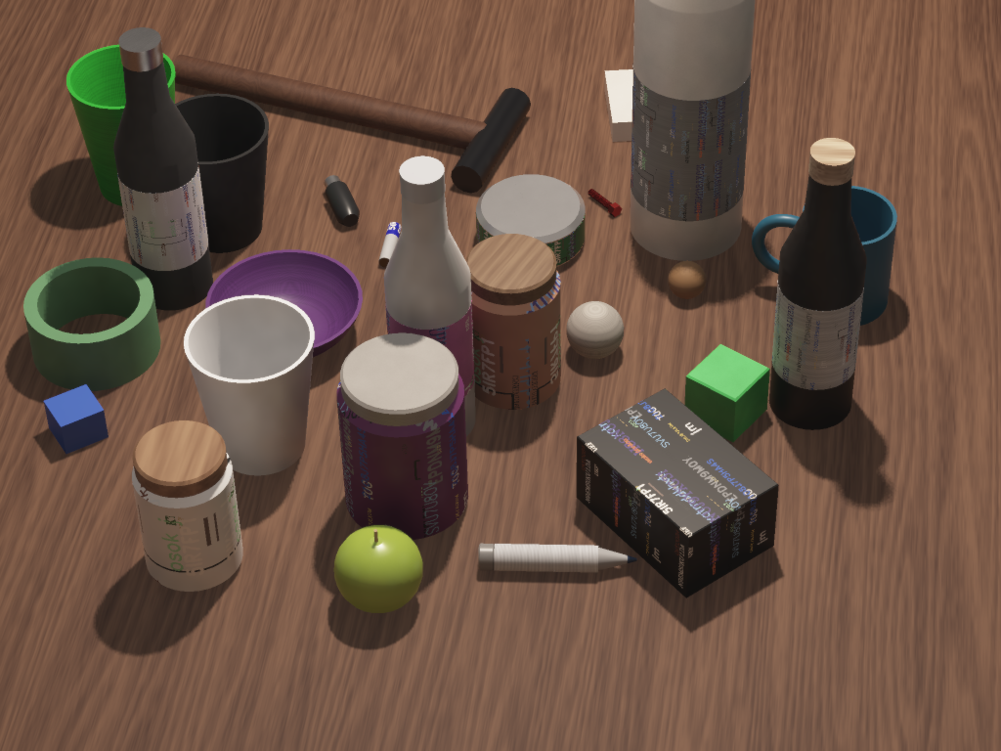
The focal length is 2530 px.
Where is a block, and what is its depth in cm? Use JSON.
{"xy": [75, 419], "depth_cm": 181.0}
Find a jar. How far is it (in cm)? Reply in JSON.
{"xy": [515, 321], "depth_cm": 178.1}
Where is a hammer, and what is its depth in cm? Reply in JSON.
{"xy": [372, 112], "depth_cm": 207.7}
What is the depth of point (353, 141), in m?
2.084
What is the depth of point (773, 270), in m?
1.924
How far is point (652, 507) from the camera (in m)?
1.693
